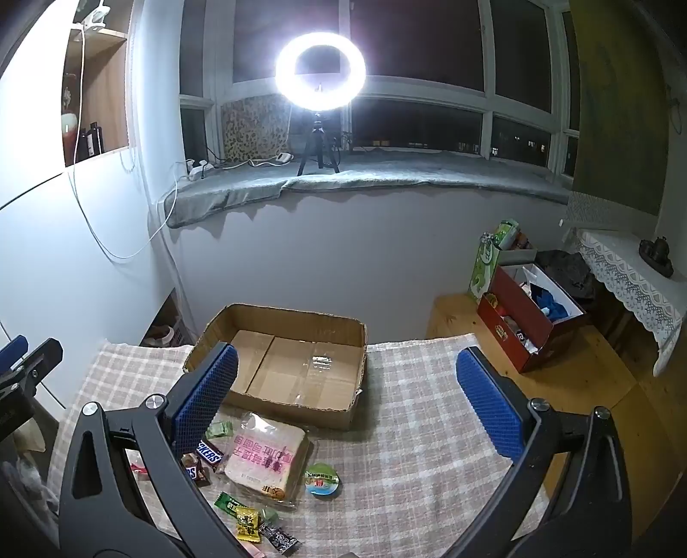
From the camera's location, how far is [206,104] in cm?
100.9

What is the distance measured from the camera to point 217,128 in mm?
1148

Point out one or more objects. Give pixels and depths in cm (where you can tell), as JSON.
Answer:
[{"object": "checked tablecloth", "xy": [412, 434], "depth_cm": 30.2}, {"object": "wrapped bread slice", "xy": [262, 459], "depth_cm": 24.2}, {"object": "bright ring light", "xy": [320, 69]}, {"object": "empty open cardboard box", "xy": [292, 369], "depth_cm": 40.0}, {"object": "green bag", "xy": [490, 258], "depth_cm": 79.6}, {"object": "red box", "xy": [524, 318], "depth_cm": 63.7}]

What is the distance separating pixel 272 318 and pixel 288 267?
1.290ft

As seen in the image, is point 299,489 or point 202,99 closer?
point 299,489

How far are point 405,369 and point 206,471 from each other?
13.44 inches

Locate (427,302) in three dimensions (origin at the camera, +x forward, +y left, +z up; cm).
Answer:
(95.7, -31.2, -11.8)

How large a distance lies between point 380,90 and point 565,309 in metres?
1.330

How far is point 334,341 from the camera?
442mm

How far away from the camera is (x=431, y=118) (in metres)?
1.282

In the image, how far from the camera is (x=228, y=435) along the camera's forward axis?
0.294m

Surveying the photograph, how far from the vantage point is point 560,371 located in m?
0.581

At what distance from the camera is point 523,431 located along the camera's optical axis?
5.5 centimetres

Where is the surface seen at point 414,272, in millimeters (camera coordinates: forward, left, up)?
(882, -239, -5)

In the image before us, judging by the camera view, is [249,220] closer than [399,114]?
Yes

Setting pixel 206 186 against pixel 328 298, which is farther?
pixel 328 298

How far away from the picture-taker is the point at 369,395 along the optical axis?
1.188 feet

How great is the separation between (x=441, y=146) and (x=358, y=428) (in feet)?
5.022
